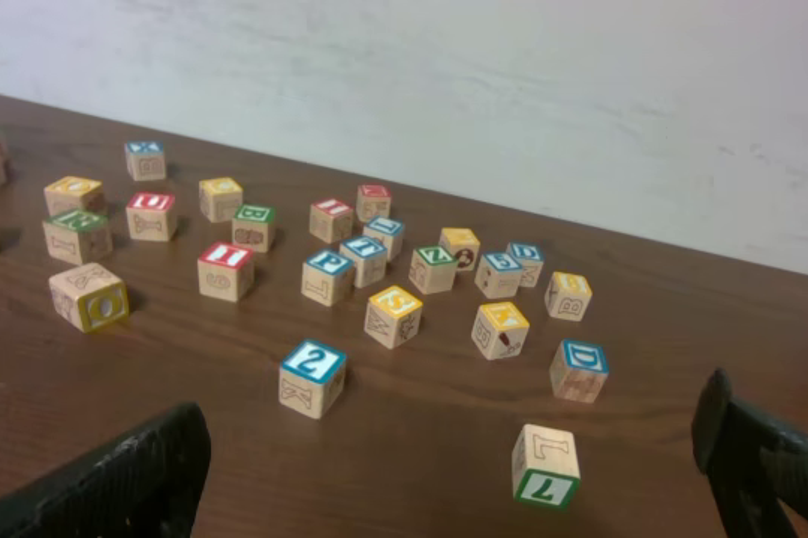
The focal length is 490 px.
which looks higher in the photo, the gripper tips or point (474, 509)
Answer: the gripper tips
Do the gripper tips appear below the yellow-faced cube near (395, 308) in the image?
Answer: yes
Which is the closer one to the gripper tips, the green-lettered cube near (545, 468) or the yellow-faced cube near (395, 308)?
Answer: green-lettered cube
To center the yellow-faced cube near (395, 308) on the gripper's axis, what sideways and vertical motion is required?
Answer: left: 0.037 m, down: 0.101 m
